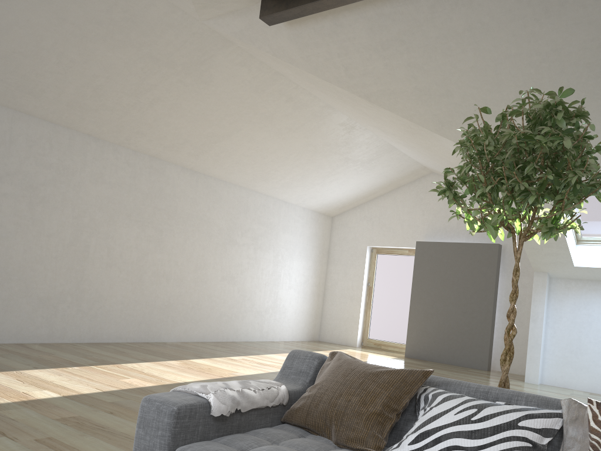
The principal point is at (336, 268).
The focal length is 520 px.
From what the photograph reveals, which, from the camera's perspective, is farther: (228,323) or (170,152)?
(228,323)

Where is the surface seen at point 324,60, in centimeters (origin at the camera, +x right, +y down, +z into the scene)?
(-12, -216, 540)

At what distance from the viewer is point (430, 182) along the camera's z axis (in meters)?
10.4

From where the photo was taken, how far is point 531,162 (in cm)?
219

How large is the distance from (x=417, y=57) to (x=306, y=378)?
372cm

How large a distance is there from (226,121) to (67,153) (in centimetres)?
209

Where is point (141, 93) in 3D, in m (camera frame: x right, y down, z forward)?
(-2.38, -2.14, 6.36)

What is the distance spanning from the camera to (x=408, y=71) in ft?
17.0

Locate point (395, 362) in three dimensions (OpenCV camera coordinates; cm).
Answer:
(101, 159, 883)

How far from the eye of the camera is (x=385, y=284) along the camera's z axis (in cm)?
1099

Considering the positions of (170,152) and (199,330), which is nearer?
(170,152)

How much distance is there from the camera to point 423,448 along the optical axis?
175 cm

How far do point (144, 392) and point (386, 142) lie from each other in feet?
19.6

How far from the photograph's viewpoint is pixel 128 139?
722cm

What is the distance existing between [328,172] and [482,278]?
132 inches

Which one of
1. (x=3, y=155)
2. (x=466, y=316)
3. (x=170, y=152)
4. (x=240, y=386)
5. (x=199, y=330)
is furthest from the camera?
(x=466, y=316)

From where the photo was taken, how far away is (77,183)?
686cm

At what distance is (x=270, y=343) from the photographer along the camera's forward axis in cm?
981

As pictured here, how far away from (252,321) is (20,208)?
4.46 m

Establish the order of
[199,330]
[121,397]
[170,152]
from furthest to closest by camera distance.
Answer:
[199,330] → [170,152] → [121,397]

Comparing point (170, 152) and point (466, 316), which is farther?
point (466, 316)

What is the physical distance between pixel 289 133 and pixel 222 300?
10.2 feet

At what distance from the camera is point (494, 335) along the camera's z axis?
9.38 metres
